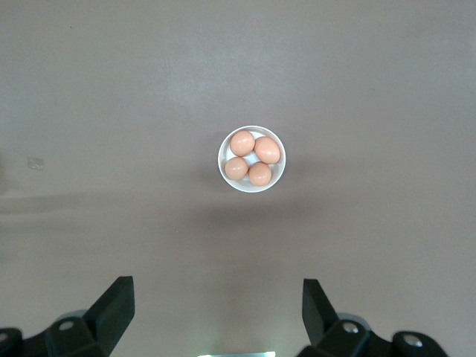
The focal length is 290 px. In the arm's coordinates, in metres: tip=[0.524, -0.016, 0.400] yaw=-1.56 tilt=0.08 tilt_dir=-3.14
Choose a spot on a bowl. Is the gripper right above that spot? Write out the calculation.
Bowl: at (242, 185)
Going straight down, the gripper lands at: (231, 174)
Error right in the image ≈ 0.018 m
Error up in the image ≈ -0.022 m
Image right, in the arm's axes = (cos(yaw), sin(yaw)) = (cos(-1.56), sin(-1.56)) = (0.011, -1.000)
Image up, in the arm's axes = (-sin(yaw), cos(yaw)) = (1.000, 0.011)
Move = error right × image right + error up × image up = 0.018 × (0.011, -1.000) + (-0.022) × (1.000, 0.011) = (-0.022, -0.018) m
New position = tip + move = (0.524, -0.016) + (-0.022, -0.018) = (0.502, -0.034) m
Distance to move = √((-0.022)² + (-0.018)²) = 0.028 m
Lined up (within 0.02 m)? 0.028 ≥ 0.02, so no
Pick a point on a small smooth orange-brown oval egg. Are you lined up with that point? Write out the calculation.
Small smooth orange-brown oval egg: at (242, 144)
Going straight down, the gripper lands at: (231, 174)
Error right in the image ≈ 0.019 m
Error up in the image ≈ 0.052 m
Image right, in the arm's axes = (cos(yaw), sin(yaw)) = (cos(-1.56), sin(-1.56)) = (0.011, -1.000)
Image up, in the arm's axes = (-sin(yaw), cos(yaw)) = (1.000, 0.011)
Move = error right × image right + error up × image up = 0.019 × (0.011, -1.000) + 0.052 × (1.000, 0.011) = (0.052, -0.018) m
New position = tip + move = (0.524, -0.016) + (0.052, -0.018) = (0.576, -0.034) m
Distance to move = √(0.052² + (-0.018)²) = 0.055 m
Lined up (within 0.02 m)? 0.055 ≥ 0.02, so no
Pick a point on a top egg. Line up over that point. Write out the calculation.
Top egg: at (266, 149)
Going straight down, the gripper lands at: (231, 174)
Error right in the image ≈ 0.061 m
Error up in the image ≈ 0.043 m
Image right, in the arm's axes = (cos(yaw), sin(yaw)) = (cos(-1.56), sin(-1.56)) = (0.011, -1.000)
Image up, in the arm's axes = (-sin(yaw), cos(yaw)) = (1.000, 0.011)
Move = error right × image right + error up × image up = 0.061 × (0.011, -1.000) + 0.043 × (1.000, 0.011) = (0.044, -0.061) m
New position = tip + move = (0.524, -0.016) + (0.044, -0.061) = (0.568, -0.077) m
Distance to move = √(0.044² + (-0.061)²) = 0.075 m
Lined up before moving (within 0.02 m)? 0.075 ≥ 0.02, so no
